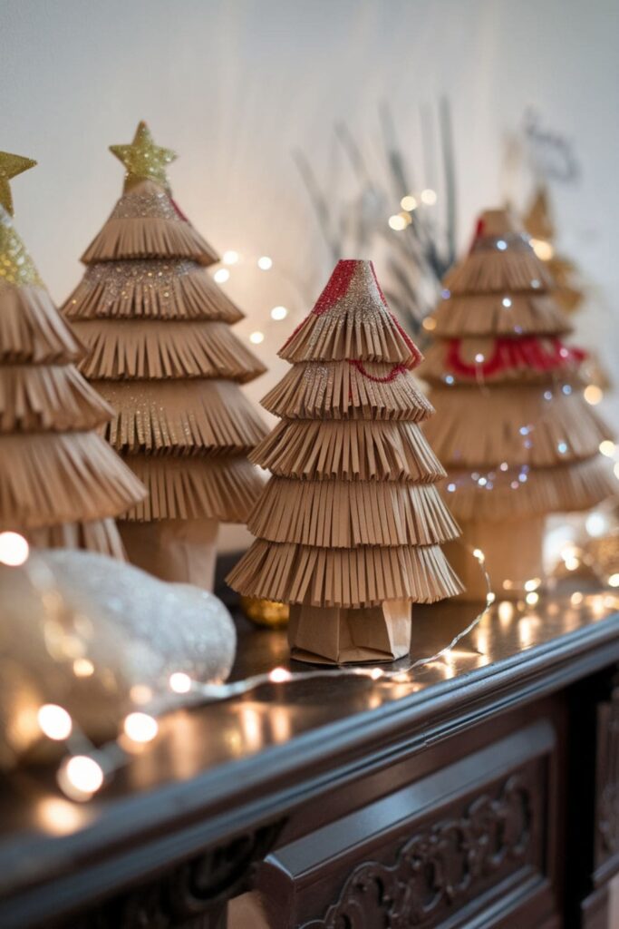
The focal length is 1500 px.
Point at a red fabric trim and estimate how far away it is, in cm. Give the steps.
Pixel: (514, 356)
Endpoints: (446, 361), (585, 352)
Size in the image = sqrt((585 - 446)^2 + (361 - 352)^2) = 139 px
Real size ≈ 10.5 cm
Distance = focal length * real size / size in the image = 1500 * 10.5 / 139 = 113.3 cm
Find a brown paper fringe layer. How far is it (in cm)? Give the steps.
Pixel: (343, 574)
Endpoints: (230, 574), (457, 578)
Size in the image = sqrt((457 - 230)^2 + (578 - 574)^2) = 227 px
Real size ≈ 13.8 cm
Distance = focal length * real size / size in the image = 1500 * 13.8 / 227 = 91.2 cm
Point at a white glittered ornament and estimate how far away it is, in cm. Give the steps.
Pixel: (150, 620)
Endpoints: (44, 552), (228, 672)
Size in the image = sqrt((228 - 44)^2 + (672 - 552)^2) = 220 px
Real size ≈ 11.5 cm
Distance = focal length * real size / size in the image = 1500 * 11.5 / 220 = 78.4 cm
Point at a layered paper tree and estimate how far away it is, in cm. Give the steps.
Pixel: (168, 372)
Endpoints: (139, 126), (201, 583)
Size in the image = sqrt((201 - 139)^2 + (583 - 126)^2) = 461 px
Real size ≈ 29.1 cm
Distance = focal length * real size / size in the image = 1500 * 29.1 / 461 = 94.7 cm
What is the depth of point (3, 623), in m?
0.760
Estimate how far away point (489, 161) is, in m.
1.423
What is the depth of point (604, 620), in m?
1.075
